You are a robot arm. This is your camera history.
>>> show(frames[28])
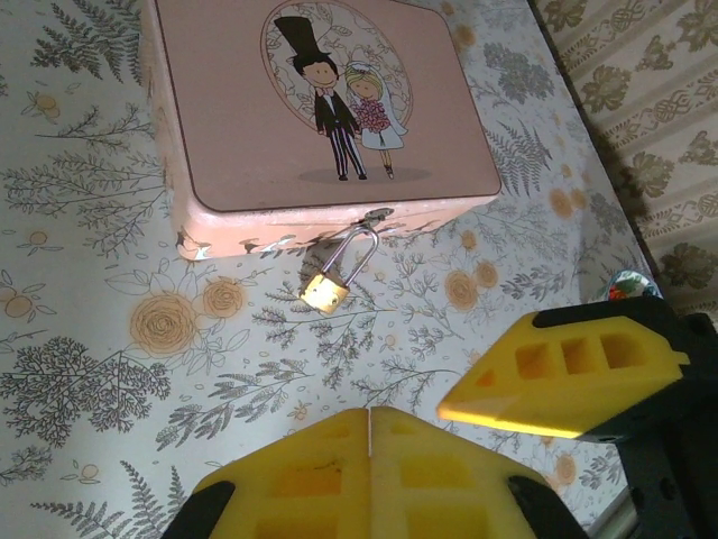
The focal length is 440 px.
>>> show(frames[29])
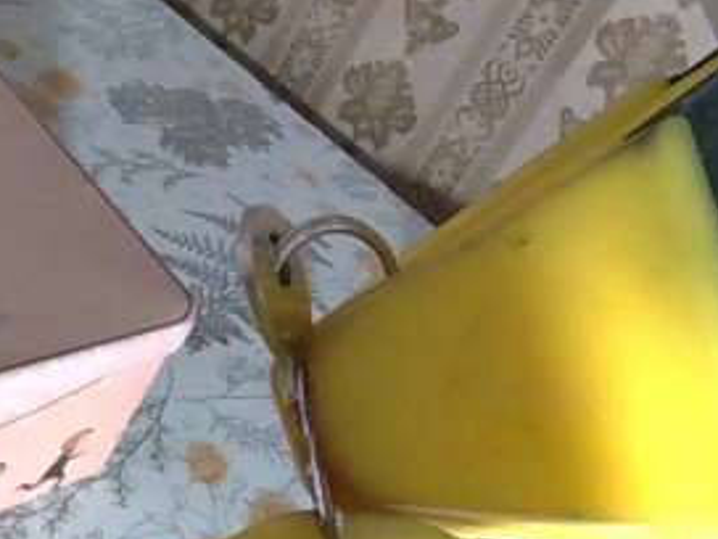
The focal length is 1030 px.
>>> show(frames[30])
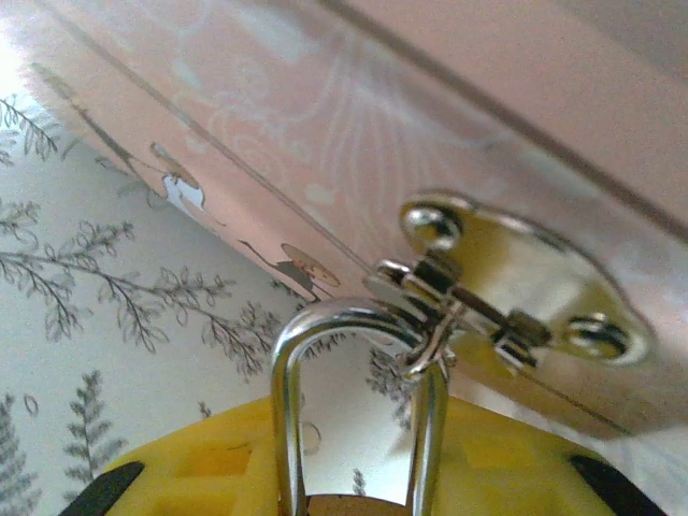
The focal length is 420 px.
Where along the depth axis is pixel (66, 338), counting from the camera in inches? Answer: Along the camera's viewing axis, pixel (66, 338) is 4.2 inches out.
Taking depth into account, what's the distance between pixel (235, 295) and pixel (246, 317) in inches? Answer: The vector from pixel (235, 295) to pixel (246, 317) has a length of 0.3 inches.
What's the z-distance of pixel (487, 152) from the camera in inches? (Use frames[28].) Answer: The range from the camera to pixel (487, 152) is 14.1 inches.
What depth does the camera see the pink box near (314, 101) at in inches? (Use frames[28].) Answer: In camera coordinates, the pink box near (314, 101) has a depth of 11.2 inches.
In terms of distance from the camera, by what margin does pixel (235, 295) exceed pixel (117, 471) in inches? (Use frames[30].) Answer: The range offset of pixel (235, 295) beyond pixel (117, 471) is 2.1 inches.
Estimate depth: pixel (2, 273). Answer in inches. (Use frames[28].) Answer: Pixel (2, 273) appears at a camera distance of 9.8 inches.
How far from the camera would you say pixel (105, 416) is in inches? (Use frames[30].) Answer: Pixel (105, 416) appears at a camera distance of 4.1 inches.
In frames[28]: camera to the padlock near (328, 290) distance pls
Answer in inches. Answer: The range from the camera to the padlock near (328, 290) is 12.8 inches.
